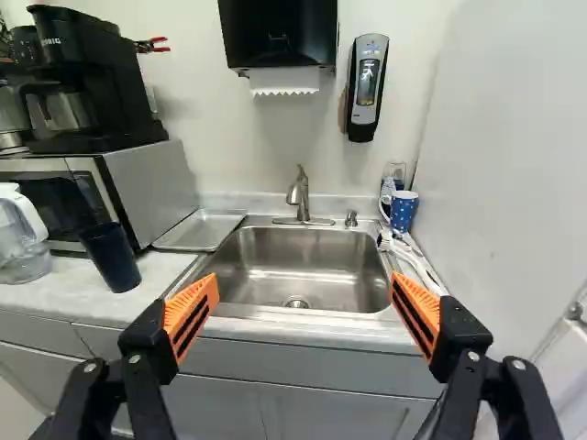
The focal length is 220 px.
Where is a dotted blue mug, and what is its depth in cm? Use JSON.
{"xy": [404, 201], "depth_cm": 75.7}
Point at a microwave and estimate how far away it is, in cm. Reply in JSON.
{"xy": [138, 187], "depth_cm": 66.2}
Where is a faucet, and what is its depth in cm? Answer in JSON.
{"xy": [296, 196], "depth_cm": 65.5}
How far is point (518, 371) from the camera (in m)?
0.10
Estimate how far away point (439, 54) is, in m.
0.68
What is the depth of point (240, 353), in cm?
50.7
